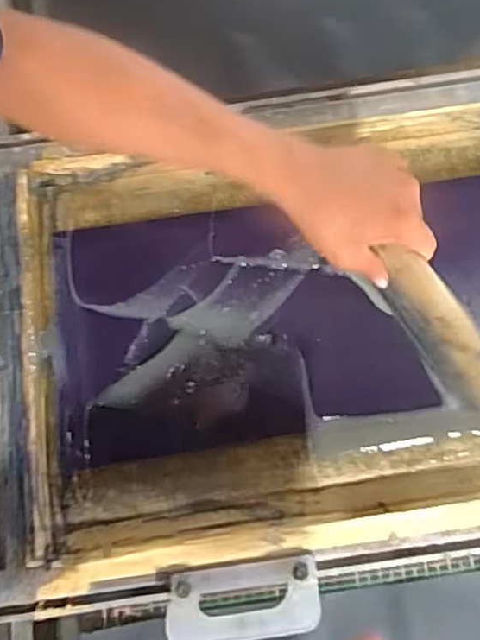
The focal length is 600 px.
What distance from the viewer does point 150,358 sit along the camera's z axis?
588mm

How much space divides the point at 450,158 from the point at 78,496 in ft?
1.540

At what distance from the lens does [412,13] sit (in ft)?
1.900

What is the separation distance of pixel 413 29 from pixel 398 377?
1.168 ft

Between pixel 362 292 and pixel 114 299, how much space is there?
23.7cm

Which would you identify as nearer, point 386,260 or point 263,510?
point 386,260

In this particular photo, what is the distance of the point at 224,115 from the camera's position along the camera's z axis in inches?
15.16

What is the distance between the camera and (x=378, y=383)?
568 mm

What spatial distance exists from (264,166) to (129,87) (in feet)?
0.335

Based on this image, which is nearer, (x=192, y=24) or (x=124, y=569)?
(x=124, y=569)

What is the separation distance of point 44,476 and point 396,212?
0.398 m

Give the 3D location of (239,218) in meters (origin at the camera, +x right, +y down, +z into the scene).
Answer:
(0.001, -0.104, 0.585)

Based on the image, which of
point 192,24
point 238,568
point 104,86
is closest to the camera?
point 104,86

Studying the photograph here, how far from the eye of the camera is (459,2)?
0.573m

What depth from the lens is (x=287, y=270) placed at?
576 mm

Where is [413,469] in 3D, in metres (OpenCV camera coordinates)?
(0.156, 0.125, 0.558)

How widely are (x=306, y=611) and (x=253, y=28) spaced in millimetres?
548

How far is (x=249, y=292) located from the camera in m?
0.580

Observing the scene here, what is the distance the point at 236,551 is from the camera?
21.59 inches

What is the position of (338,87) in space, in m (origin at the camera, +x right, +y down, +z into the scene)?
(0.099, -0.232, 0.559)

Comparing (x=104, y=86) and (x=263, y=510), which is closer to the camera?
(x=104, y=86)

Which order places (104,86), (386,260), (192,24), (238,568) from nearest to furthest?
(104,86) < (386,260) < (238,568) < (192,24)

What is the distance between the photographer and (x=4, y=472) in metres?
0.579
